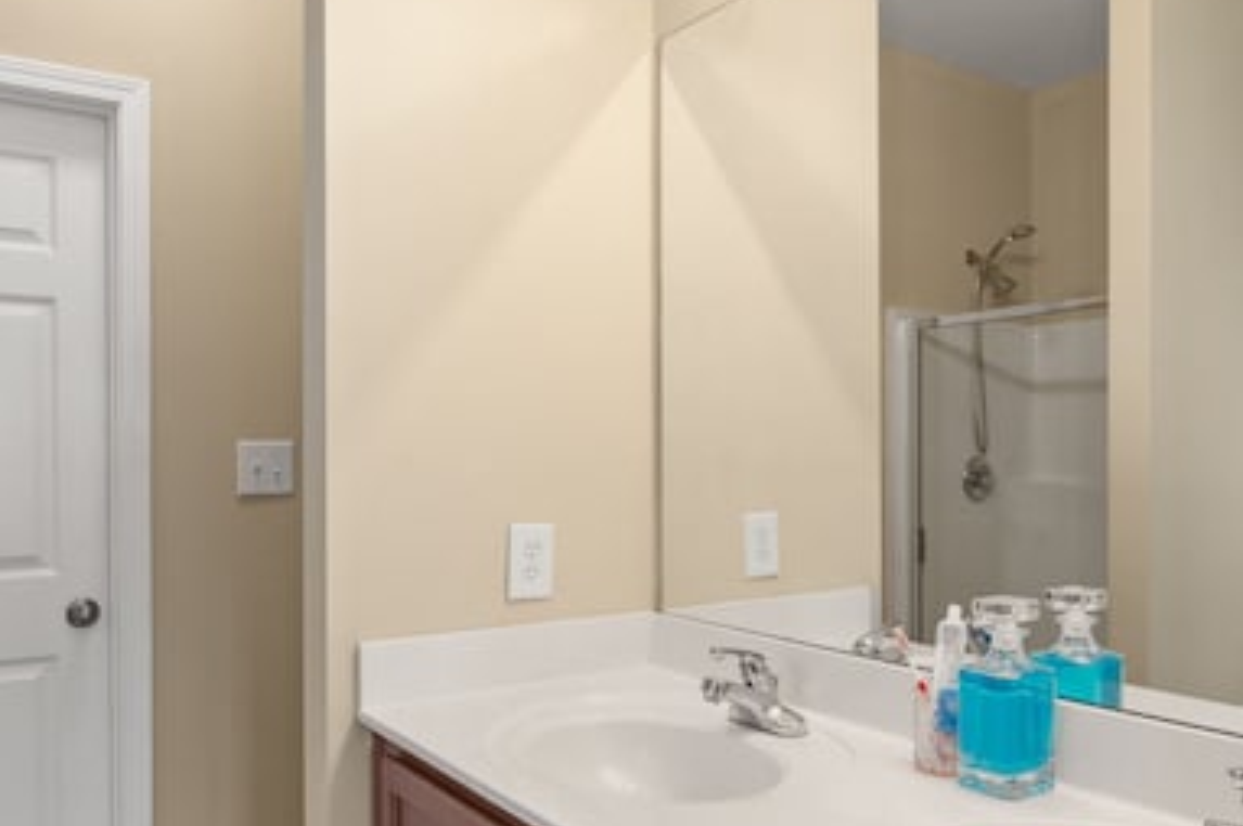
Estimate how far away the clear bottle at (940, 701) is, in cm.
120.0
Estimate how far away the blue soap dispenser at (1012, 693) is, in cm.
112.2
